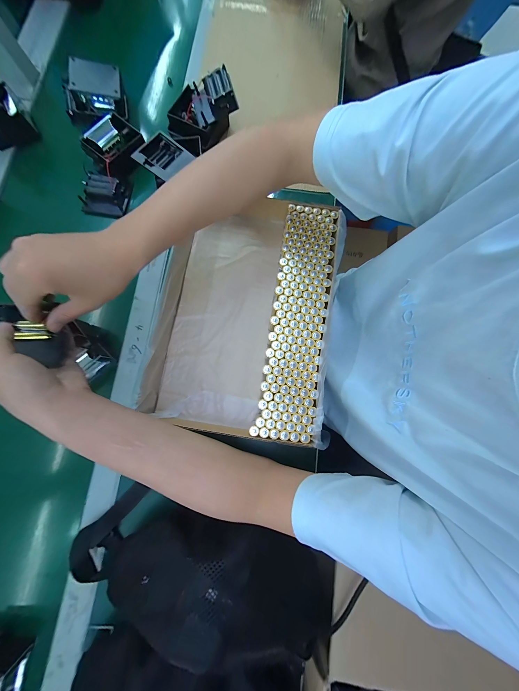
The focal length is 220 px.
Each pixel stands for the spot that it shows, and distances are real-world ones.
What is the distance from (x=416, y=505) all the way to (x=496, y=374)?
0.433 ft

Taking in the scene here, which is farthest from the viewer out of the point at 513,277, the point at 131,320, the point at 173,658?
the point at 131,320

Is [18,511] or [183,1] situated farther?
[18,511]

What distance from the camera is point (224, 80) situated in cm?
38.2

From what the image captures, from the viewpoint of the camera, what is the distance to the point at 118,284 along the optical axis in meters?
0.251

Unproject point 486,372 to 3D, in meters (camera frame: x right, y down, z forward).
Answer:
(0.173, 0.020, 0.168)

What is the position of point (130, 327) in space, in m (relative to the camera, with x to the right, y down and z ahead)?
(-0.221, -0.031, 0.378)

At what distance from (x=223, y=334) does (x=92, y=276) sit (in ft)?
0.621

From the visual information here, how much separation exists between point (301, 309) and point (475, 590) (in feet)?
0.982

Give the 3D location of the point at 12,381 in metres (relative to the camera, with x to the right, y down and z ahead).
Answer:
(-0.243, 0.035, 0.216)

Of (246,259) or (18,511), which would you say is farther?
(18,511)

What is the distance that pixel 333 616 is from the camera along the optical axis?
0.925 ft

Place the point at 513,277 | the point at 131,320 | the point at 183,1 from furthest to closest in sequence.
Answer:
the point at 183,1 → the point at 131,320 → the point at 513,277

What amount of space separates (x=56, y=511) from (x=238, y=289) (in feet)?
3.927

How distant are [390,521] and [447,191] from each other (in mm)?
294

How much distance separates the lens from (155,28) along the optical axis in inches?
24.56

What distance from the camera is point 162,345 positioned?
0.354 metres

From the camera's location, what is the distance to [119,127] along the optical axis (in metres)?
0.422

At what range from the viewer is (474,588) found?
0.485 ft

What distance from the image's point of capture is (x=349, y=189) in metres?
0.249

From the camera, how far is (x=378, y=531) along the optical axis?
0.192m

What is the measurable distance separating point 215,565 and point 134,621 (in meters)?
0.105

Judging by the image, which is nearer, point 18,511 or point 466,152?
point 466,152
